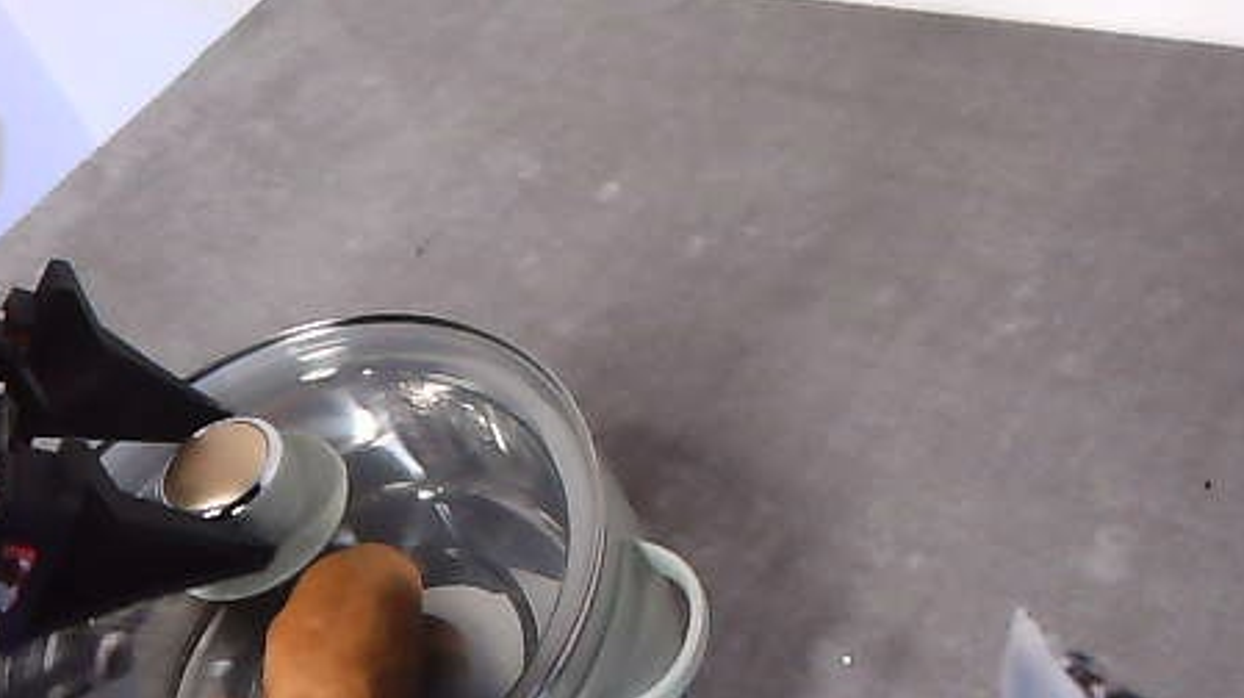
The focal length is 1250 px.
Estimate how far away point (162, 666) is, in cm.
52.4
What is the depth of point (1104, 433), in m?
0.559
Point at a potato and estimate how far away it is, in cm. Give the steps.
Pixel: (344, 652)
Endpoints: (268, 635), (421, 673)
Apparent size = sqrt((421 - 268)**2 + (673 - 635)**2) = 158 px
Real size ~ 6.3 cm
Depth = focal length * real size / apparent size = 1250 * 6.3 / 158 = 49.8 cm
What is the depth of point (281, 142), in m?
0.894
